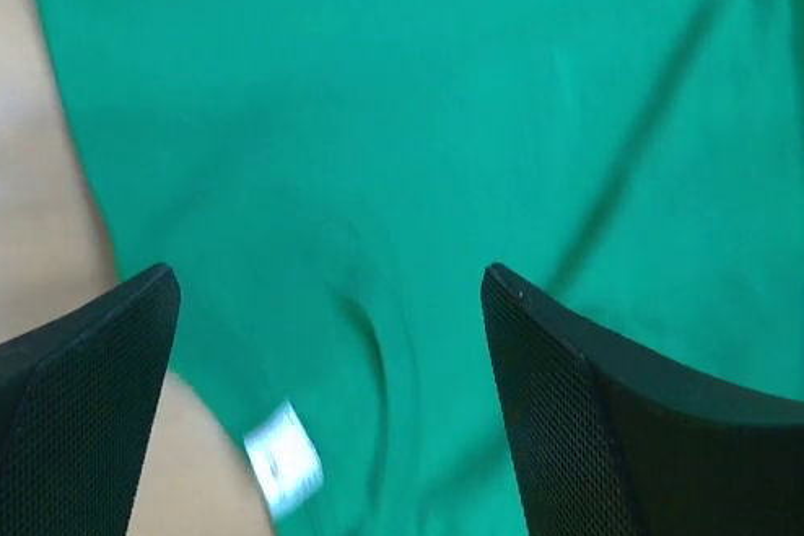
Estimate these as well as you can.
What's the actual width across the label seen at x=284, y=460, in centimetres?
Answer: 3 centimetres.
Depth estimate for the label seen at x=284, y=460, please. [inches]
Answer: 11 inches.
